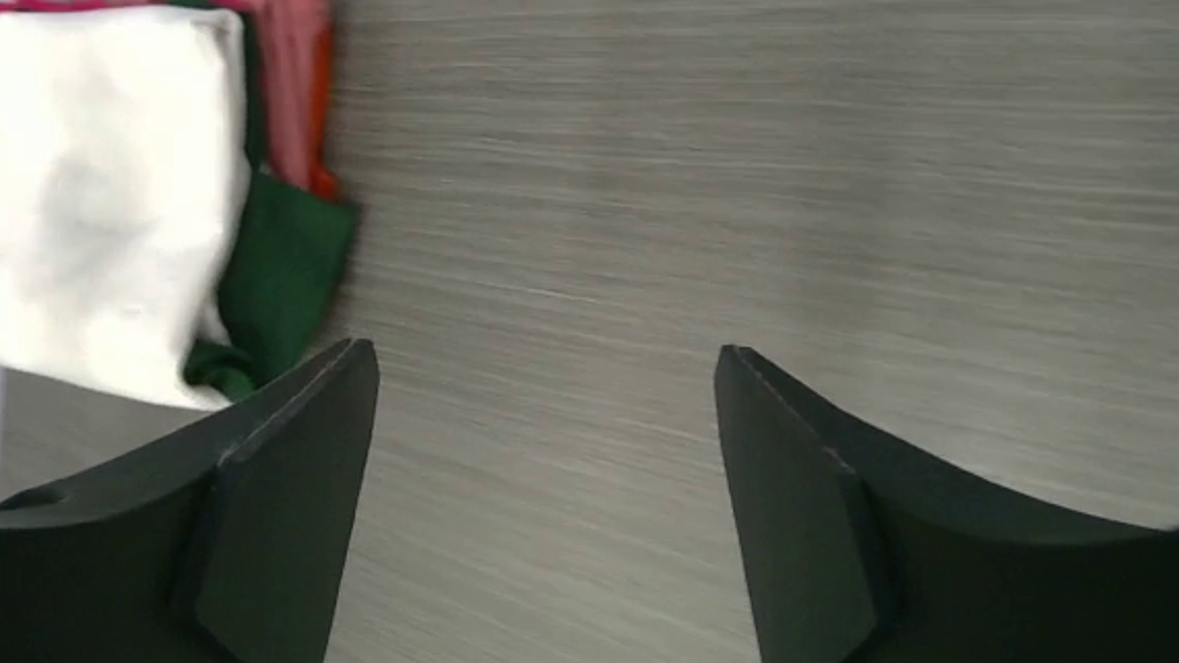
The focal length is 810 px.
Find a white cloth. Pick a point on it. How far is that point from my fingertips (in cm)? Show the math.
Where the fingertips would meet: pixel (541, 361), depth ≈ 14.9 cm
White cloth: pixel (91, 129), depth ≈ 43.5 cm
Forward = object depth − fingertip depth = 43.5 − 14.9 = 28.6 cm
Right of the fingertips ≈ -24.9 cm
Down from the fingertips ≈ -9.1 cm
Distance = √(forward² + right² + down²) = √(28.6² + (-24.9)² + (-9.1)²) = 39.0 cm
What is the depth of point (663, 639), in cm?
35.7
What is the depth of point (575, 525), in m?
0.382
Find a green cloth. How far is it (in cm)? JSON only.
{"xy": [294, 234], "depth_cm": 43.6}
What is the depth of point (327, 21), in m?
0.447
